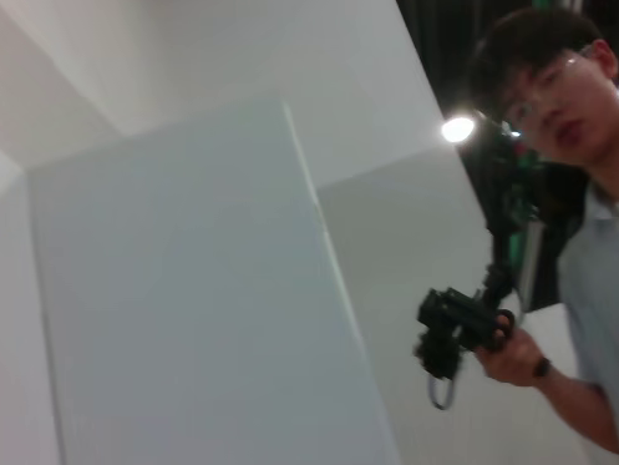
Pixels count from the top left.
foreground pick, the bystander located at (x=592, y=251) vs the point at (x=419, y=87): The bystander located at (x=592, y=251).
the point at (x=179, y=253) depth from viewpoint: 1.03 m.
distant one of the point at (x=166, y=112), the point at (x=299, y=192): The point at (x=166, y=112).
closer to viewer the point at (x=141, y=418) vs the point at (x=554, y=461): The point at (x=141, y=418).
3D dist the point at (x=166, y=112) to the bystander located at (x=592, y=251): 1.54 m.
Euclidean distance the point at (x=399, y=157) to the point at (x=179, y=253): 1.33 m.
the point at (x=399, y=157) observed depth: 2.25 m.
